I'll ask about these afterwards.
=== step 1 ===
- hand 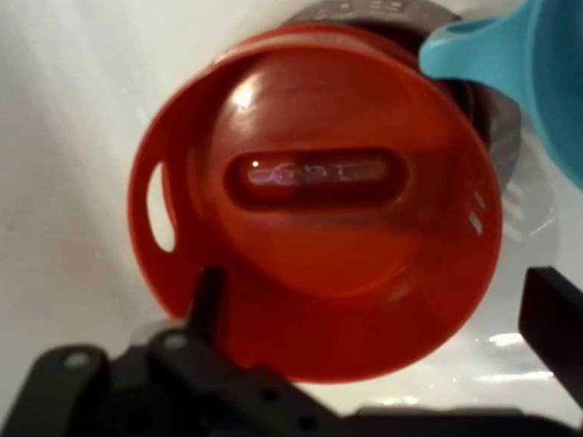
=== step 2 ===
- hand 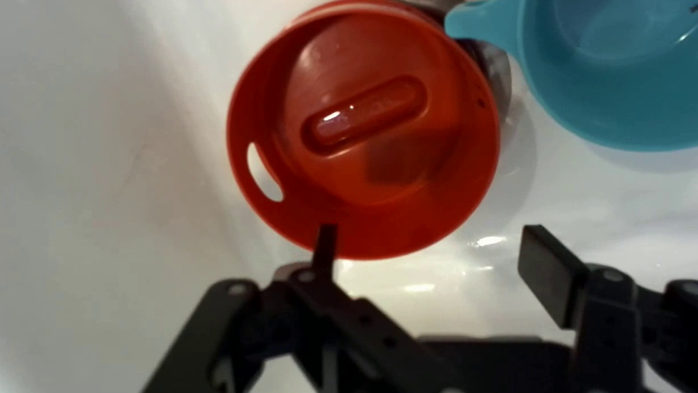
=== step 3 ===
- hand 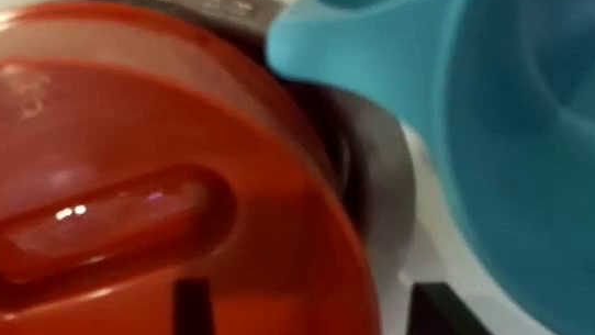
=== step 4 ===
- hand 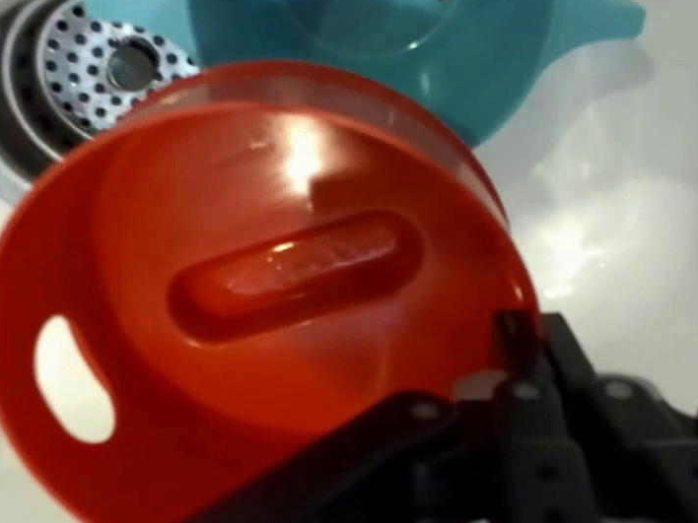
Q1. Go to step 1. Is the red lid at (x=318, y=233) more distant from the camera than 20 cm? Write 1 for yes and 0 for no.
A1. 1

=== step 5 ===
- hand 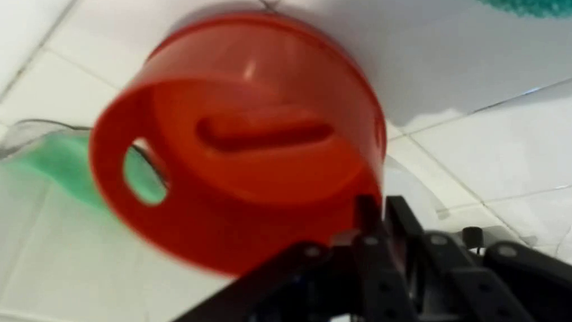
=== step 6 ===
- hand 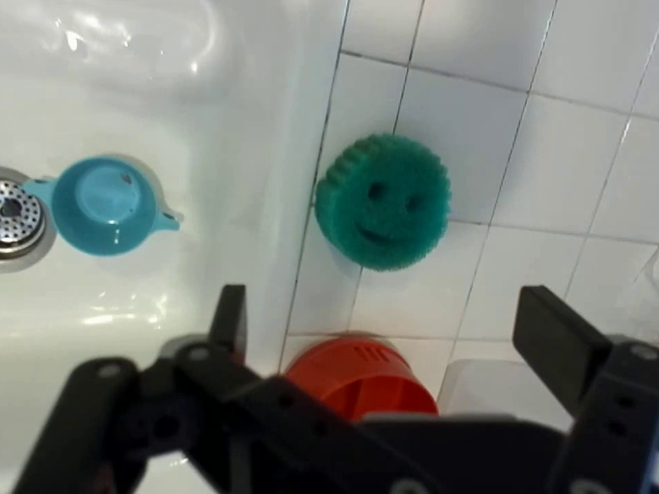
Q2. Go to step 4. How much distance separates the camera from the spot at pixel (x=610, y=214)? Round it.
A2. 29 cm

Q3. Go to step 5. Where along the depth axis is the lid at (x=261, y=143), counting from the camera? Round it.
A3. 23 cm

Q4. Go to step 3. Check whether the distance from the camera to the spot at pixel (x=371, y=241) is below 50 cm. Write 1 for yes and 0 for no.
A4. 1

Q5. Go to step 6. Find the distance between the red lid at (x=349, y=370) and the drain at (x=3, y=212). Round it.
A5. 38 cm

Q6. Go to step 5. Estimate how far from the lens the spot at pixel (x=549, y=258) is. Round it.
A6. 11 cm

